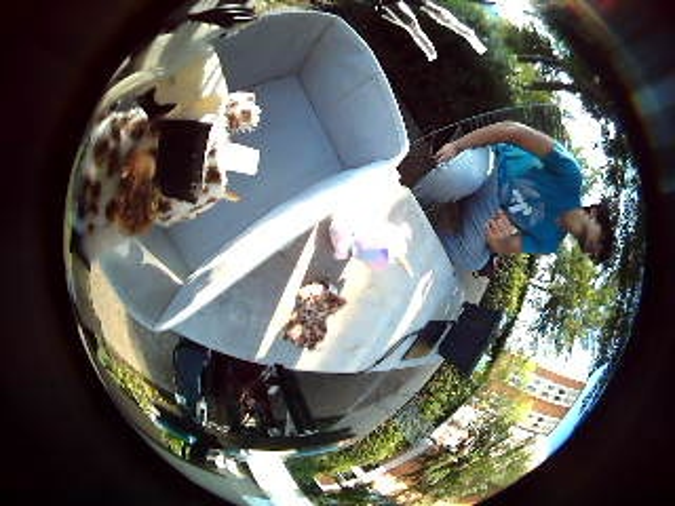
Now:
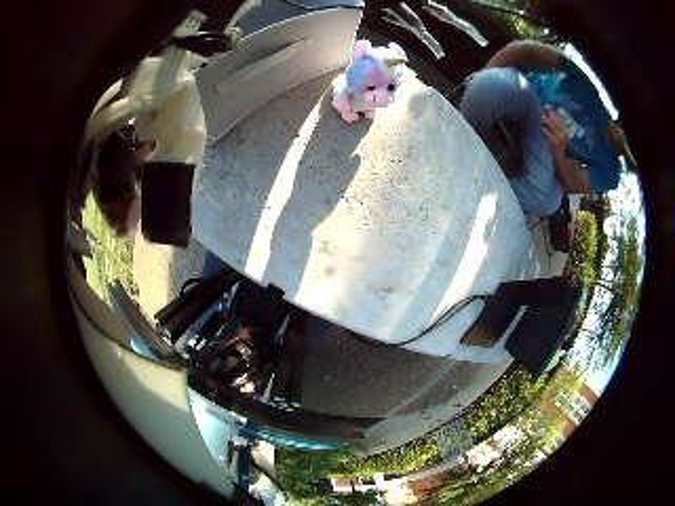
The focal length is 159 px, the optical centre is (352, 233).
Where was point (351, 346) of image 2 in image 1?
hidden
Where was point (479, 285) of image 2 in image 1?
[413, 327]
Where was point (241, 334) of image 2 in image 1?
[245, 388]
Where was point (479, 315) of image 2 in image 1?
[414, 341]
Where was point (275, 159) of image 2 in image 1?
[276, 288]
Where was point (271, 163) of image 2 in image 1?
[272, 291]
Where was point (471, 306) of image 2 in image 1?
[408, 340]
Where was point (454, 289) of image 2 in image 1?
[397, 335]
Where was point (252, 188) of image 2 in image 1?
[255, 311]
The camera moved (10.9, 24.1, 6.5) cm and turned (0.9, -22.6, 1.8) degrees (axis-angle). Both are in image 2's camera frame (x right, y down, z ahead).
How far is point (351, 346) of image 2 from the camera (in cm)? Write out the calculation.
Same point in image 1: hidden, so can't triangulate
Estimated depth ~ 92.9 cm
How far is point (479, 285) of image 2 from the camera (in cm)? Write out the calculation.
Same point in image 1: (413, 327)
Lens distortion: too large to triangulate
Estimated depth ~ 37.0 cm
